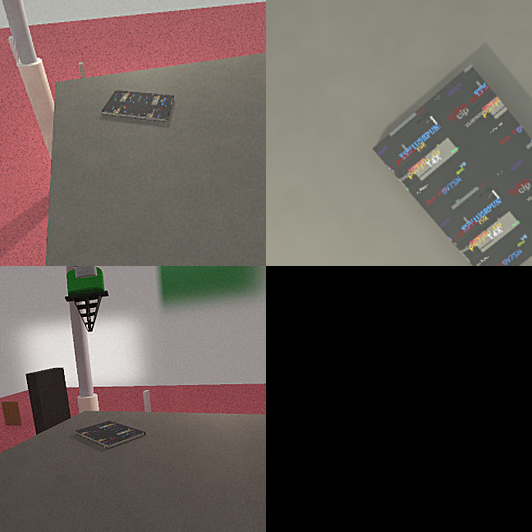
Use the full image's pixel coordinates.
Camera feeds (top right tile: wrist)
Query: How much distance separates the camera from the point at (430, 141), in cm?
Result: 39.5 centimeters
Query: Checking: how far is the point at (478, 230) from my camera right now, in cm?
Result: 39.0 centimeters
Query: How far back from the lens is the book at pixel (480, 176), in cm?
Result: 38.7 centimeters
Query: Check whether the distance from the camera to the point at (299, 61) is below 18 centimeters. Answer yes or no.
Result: No
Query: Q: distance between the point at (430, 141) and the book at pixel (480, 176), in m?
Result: 0.057 meters
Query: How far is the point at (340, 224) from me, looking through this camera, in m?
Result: 0.426 meters
